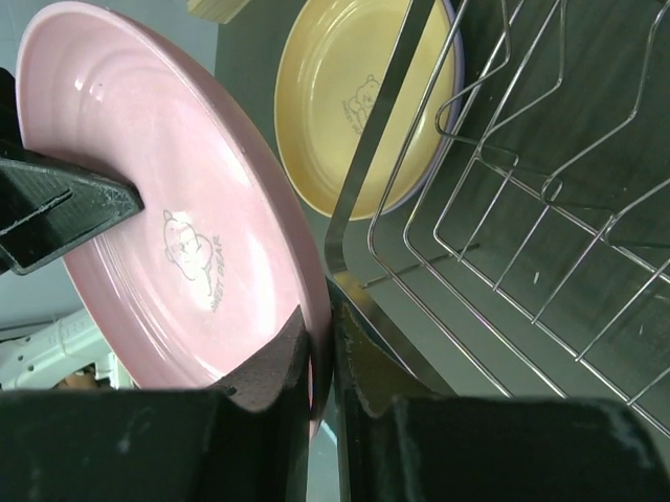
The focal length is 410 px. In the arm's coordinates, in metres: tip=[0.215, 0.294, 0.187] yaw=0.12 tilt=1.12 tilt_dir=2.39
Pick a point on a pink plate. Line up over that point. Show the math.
Pink plate: pixel (196, 281)
Going straight down, the gripper lands at: (545, 269)
Error right in the picture ≈ -0.080 m
Error up in the picture ≈ 0.001 m
Picture right, in the arm's axes = (cos(yaw), sin(yaw)) = (cos(0.12), sin(0.12)) = (0.993, 0.120)
Picture up, in the arm's axes = (-sin(yaw), cos(yaw)) = (-0.120, 0.993)
Move = error right · picture right + error up · picture up = -0.080 · (0.993, 0.120) + 0.001 · (-0.120, 0.993) = (-0.080, -0.009) m
Goal = tip + move = (0.215, 0.294) + (-0.080, -0.009) = (0.135, 0.285) m
Length of the move = √((-0.080)² + (-0.009)²) = 0.081 m
Already lined up (within 0.02 m)? 0.081 ≥ 0.02, so no
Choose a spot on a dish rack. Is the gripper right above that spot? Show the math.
Dish rack: pixel (542, 250)
Going straight down, the gripper lands at: (545, 269)
Error right in the picture ≈ -0.003 m
Error up in the picture ≈ 0.011 m
Picture right, in the arm's axes = (cos(yaw), sin(yaw)) = (cos(0.12), sin(0.12)) = (0.993, 0.120)
Picture up, in the arm's axes = (-sin(yaw), cos(yaw)) = (-0.120, 0.993)
Move = error right · picture right + error up · picture up = -0.003 · (0.993, 0.120) + 0.011 · (-0.120, 0.993) = (-0.004, 0.011) m
Goal = tip + move = (0.215, 0.294) + (-0.004, 0.011) = (0.211, 0.305) m
Length of the move = √((-0.004)² + 0.011²) = 0.012 m
Lined up (within 0.02 m)? 0.012 < 0.02, so yes
